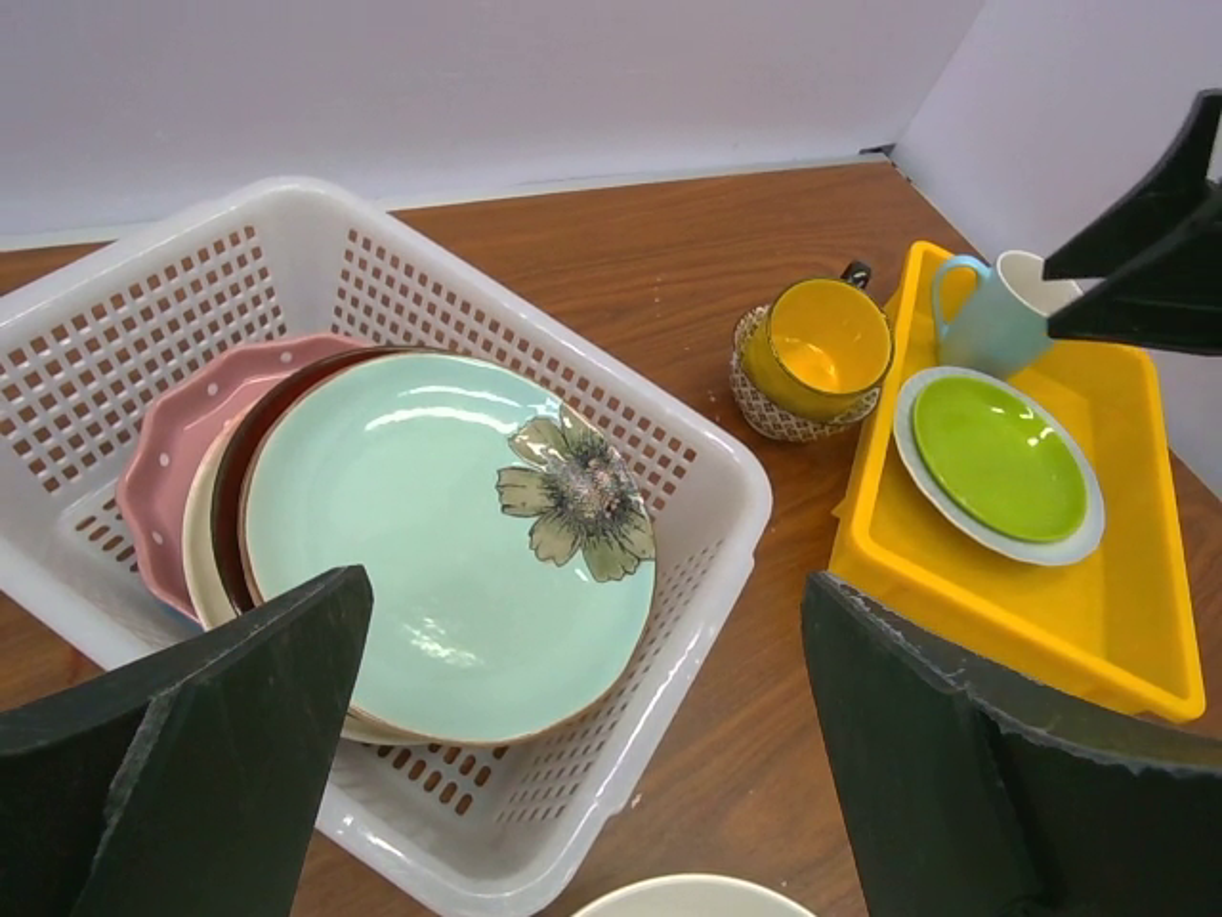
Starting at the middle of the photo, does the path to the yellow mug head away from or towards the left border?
away from
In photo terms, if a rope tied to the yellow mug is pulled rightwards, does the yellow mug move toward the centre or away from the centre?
away from the centre
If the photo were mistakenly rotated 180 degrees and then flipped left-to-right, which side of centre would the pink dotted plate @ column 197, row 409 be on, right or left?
left
